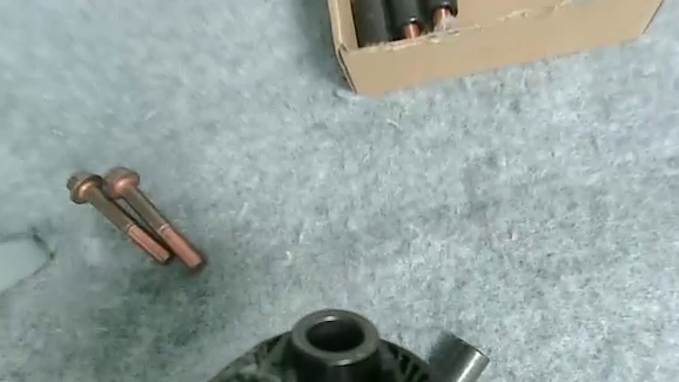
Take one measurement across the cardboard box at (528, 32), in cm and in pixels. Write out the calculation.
True span ≈ 16.3 cm
Endpoints: (331, 32), (643, 32)
Apparent span = 643 - 331 = 312 px
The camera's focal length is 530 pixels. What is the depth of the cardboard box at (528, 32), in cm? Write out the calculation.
Depth = focal length · true span / apparent span = 530 · 16.3 / 312 = 27.7 cm
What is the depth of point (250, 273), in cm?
28.8
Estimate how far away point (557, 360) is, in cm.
25.3
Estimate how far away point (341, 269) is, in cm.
28.1
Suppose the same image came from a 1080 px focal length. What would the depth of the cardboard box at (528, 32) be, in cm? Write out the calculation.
Depth = focal length · true span / apparent span = 1080 · 16.3 / 312 = 56.4 cm
